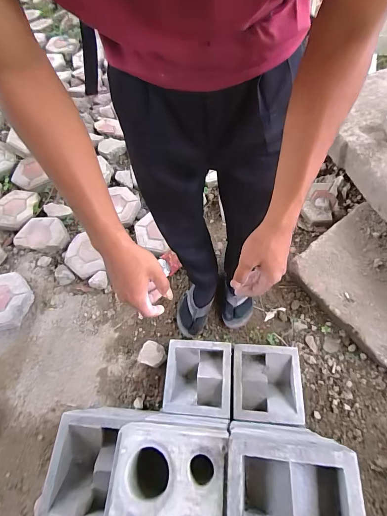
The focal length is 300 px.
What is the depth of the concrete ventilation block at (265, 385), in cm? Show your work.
Opposite edges: (269, 345), (269, 424)
Real size ≈ 24.4 cm
Size in the image = 424 - 345 = 79 px
Depth = focal length × real size / size in the image = 300 × 24.4 / 79 = 92.7 cm
